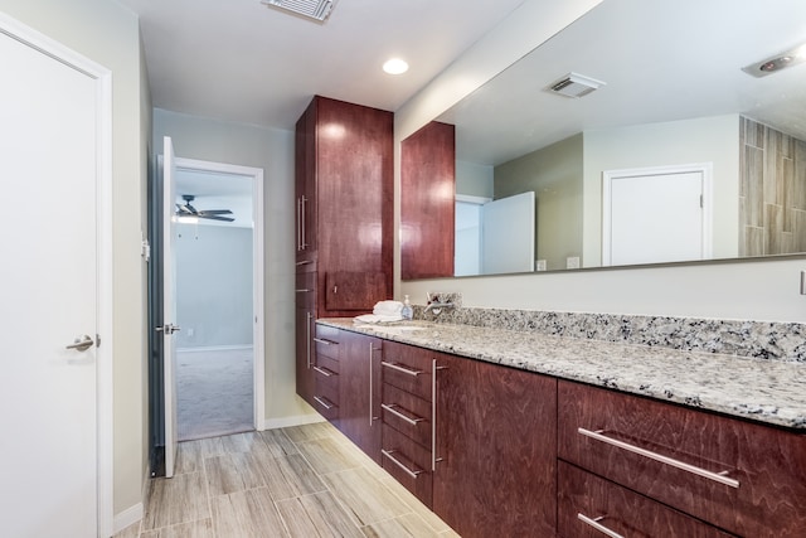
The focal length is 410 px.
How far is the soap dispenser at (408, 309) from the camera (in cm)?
266.7
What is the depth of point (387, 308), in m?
2.643
